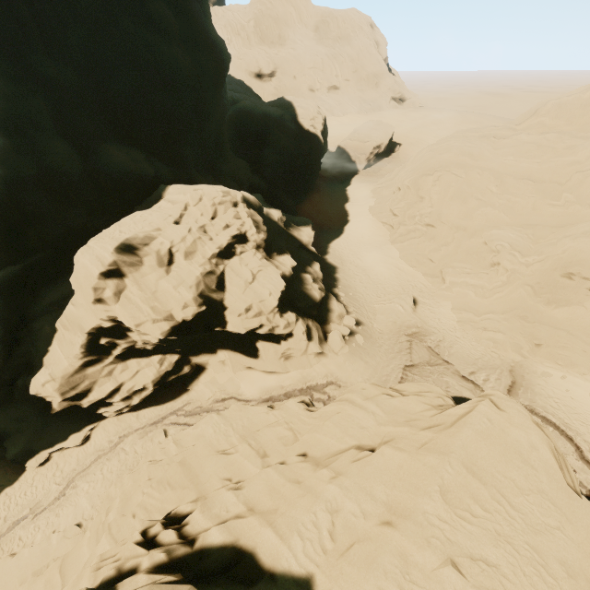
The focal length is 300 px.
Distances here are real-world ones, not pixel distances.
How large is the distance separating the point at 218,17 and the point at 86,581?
102m

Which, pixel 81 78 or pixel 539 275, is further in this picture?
pixel 81 78

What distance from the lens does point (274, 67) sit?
230 feet

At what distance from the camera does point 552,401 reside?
64.4 feet

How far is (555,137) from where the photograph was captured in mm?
25234

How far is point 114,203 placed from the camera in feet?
75.6

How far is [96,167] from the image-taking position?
22.2 meters

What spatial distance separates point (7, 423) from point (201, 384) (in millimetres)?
11538

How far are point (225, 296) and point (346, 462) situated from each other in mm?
12051

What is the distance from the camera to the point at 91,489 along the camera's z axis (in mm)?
16891

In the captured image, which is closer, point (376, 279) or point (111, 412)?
point (111, 412)

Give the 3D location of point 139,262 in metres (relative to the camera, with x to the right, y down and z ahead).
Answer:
(-8.03, -1.69, 15.26)

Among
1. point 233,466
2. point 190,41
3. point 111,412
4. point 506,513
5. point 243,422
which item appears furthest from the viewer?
point 190,41

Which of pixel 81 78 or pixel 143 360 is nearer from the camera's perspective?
pixel 143 360

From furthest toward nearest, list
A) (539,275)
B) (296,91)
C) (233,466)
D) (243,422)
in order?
1. (296,91)
2. (539,275)
3. (243,422)
4. (233,466)

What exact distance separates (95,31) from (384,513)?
117ft

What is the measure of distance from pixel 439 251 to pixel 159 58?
30262 mm

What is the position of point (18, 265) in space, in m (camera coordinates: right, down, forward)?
(-16.14, -1.70, 17.25)

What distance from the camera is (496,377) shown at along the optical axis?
2119cm

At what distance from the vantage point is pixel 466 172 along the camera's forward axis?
27.3 meters

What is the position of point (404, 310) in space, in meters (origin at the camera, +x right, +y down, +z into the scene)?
(9.50, 1.32, 25.64)

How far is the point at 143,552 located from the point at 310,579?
3608mm

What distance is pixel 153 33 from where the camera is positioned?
2450cm
